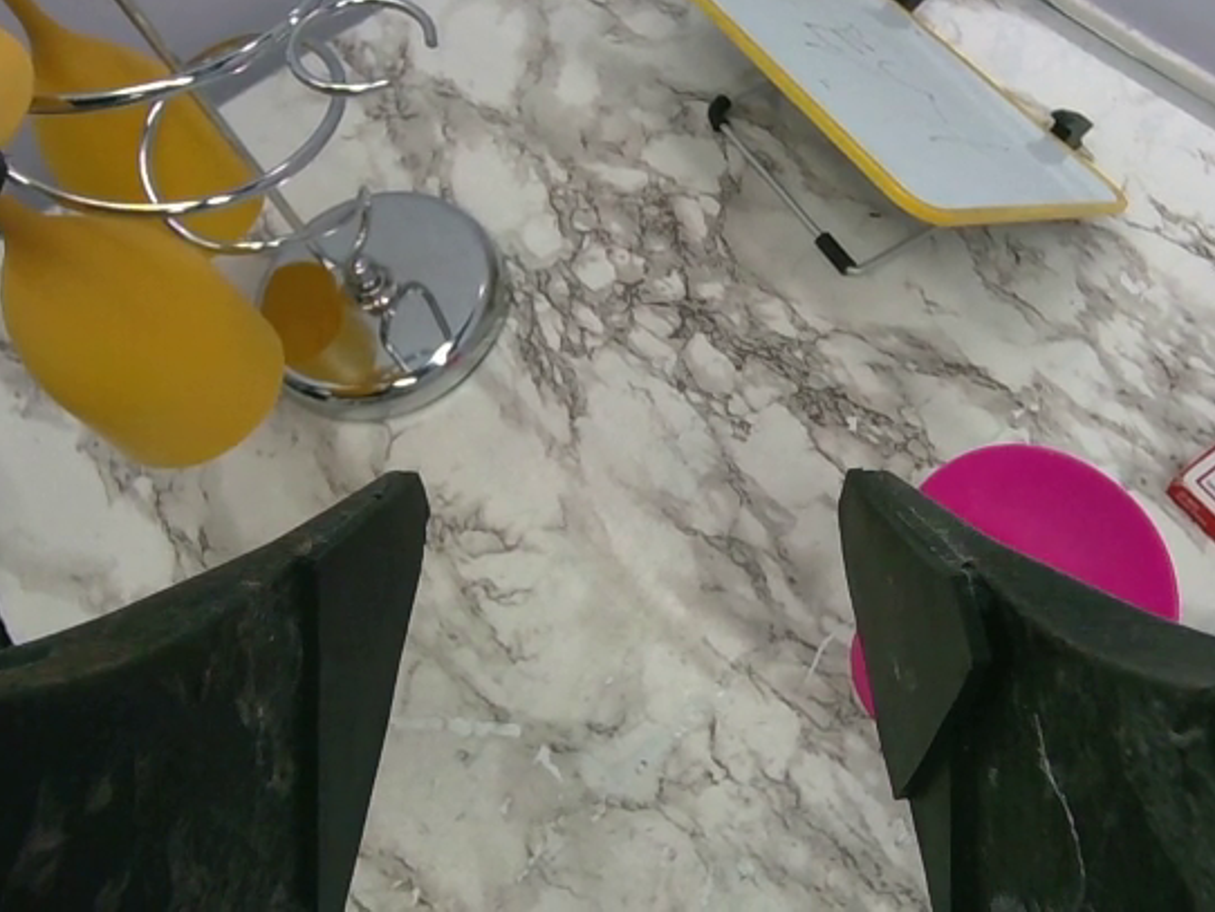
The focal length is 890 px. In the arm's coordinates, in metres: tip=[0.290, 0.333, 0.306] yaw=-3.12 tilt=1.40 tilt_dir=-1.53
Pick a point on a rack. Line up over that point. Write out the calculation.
Rack: at (411, 261)
Spot straight below the gripper: (698, 730)
Offset right in the picture ≈ -0.158 m
Offset up in the picture ≈ 0.252 m
Picture right, in the arm's axes = (cos(yaw), sin(yaw)) = (cos(-3.12), sin(-3.12)) = (-1.000, -0.022)
Picture up, in the arm's axes = (-sin(yaw), cos(yaw)) = (0.022, -1.000)
Move = offset right × picture right + offset up × picture up = -0.158 × (-1.000, -0.022) + 0.252 × (0.022, -1.000) = (0.164, -0.249) m
New position = tip + move = (0.290, 0.333) + (0.164, -0.249) = (0.454, 0.084) m
Length of the move = √(0.164² + (-0.249)²) = 0.298 m
Lined up already (within 0.02 m)? 0.298 ≥ 0.02, so no
